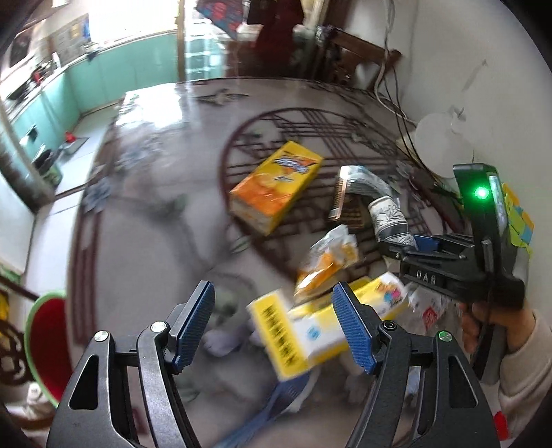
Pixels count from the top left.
Relative to the camera, the yellow-and-white carton at pixel (311, 331) sits at a depth of 5.9 in.
The estimated depth of the surface at (187, 138) from the camera is 12.6 in.
The surface at (309, 316) is at a depth of 6.3 in.
